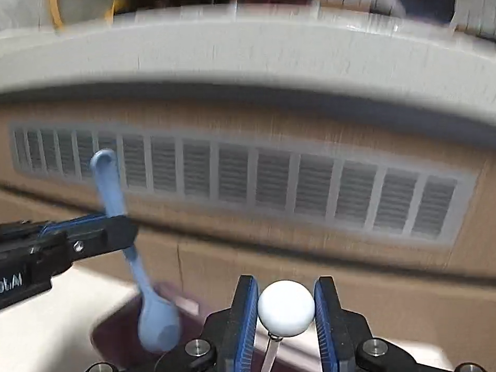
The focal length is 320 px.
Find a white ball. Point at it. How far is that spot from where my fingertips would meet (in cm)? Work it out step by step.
Where the fingertips would meet: at (288, 292), depth ≈ 12.9 cm
White ball: at (286, 305), depth ≈ 10.6 cm
Ahead = object depth − fingertip depth = 10.6 − 12.9 = -2.3 cm
Right of the fingertips ≈ -0.1 cm
Down from the fingertips ≈ -0.2 cm
Total distance = √(ahead² + right² + down²) = √((-2.3)² + (-0.1)² + (-0.2)²) = 2.3 cm
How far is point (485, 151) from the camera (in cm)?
24.9
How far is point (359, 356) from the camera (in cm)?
7.4
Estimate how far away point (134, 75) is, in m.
0.257
